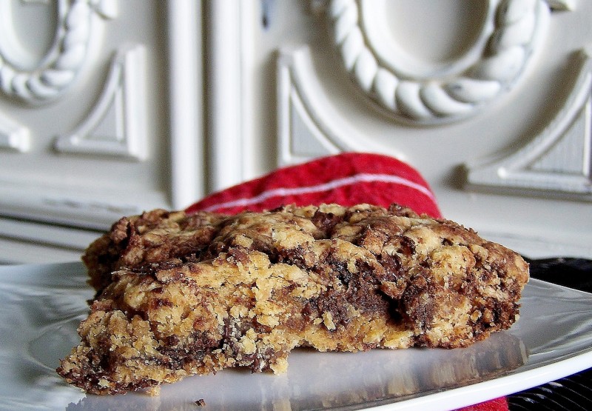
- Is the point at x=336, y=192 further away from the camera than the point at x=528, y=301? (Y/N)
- Y.
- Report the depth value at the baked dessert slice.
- 17.4 cm.
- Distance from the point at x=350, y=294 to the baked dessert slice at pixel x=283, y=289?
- 1.3 cm.
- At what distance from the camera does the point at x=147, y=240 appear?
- 18.3 cm.
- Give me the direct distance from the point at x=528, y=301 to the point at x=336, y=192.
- 6.3 cm.
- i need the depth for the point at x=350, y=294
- 17.7 cm.
